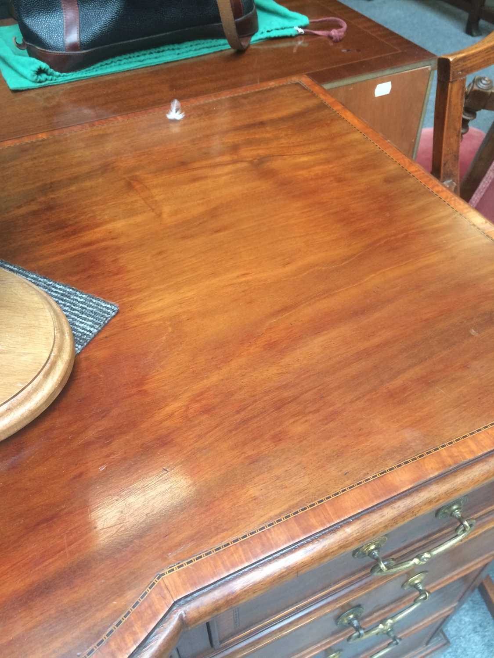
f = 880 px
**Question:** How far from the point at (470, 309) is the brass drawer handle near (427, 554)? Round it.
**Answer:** 24 cm

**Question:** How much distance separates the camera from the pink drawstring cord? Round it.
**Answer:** 124 cm

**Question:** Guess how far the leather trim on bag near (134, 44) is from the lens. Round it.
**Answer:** 116 cm

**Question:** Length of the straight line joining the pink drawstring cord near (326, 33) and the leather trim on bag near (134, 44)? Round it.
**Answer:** 28 cm

